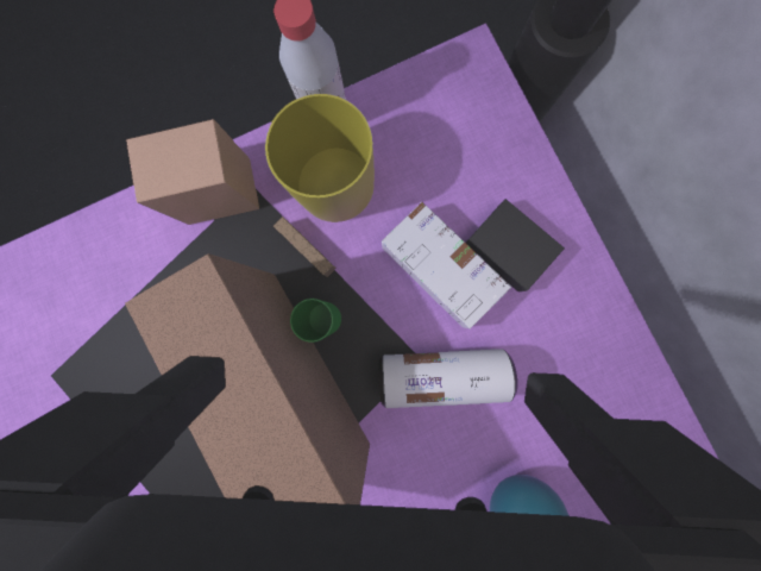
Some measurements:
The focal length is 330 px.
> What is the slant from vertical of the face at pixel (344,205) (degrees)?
2
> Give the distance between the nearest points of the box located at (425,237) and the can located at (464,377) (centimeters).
2.3
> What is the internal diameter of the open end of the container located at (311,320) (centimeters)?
3.9
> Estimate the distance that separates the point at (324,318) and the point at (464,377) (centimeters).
16.5
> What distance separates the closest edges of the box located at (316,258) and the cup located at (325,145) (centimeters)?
2.4
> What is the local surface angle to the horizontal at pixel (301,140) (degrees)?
88
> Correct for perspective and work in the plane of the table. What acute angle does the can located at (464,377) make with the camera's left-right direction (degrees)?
3
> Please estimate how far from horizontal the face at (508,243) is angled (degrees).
0
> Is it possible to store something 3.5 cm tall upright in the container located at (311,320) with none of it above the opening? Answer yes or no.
Yes
